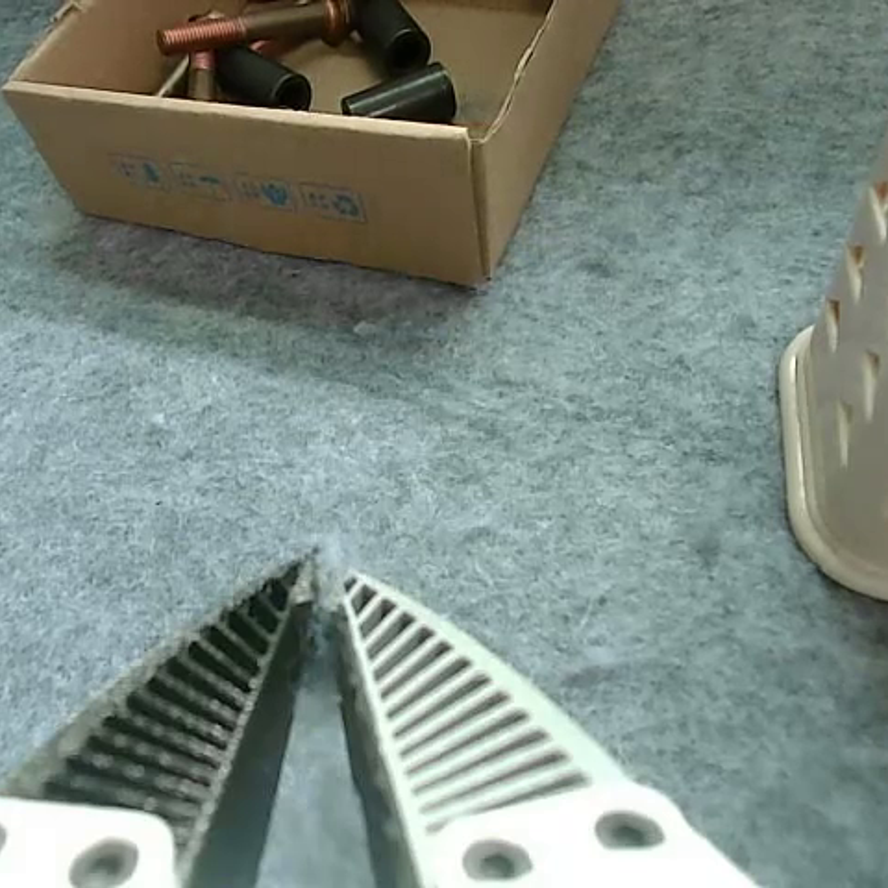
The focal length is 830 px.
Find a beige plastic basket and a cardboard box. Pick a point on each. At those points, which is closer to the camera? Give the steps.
Beige plastic basket: at (863, 370), depth ≈ 15.4 cm
Cardboard box: at (419, 198), depth ≈ 21.5 cm
Compare the depths: 15.4 < 21.5
Answer: beige plastic basket
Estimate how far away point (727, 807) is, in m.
0.156
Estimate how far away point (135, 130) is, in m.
0.240
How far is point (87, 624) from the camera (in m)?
0.204
